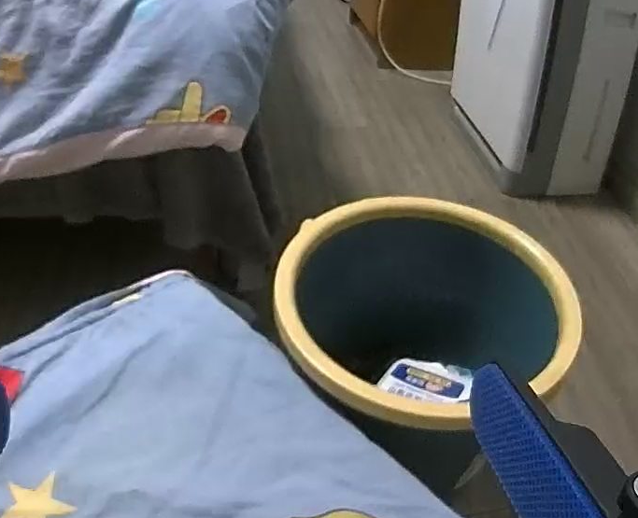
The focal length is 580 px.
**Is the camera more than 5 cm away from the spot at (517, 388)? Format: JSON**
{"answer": true}

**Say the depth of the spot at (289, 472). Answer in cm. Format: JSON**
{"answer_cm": 36.2}

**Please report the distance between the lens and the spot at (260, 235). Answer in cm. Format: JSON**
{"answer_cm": 75.1}

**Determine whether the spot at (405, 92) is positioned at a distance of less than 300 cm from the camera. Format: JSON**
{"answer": true}

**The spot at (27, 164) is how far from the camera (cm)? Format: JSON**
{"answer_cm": 55.1}

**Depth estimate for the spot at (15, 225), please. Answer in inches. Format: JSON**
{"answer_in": 35.8}

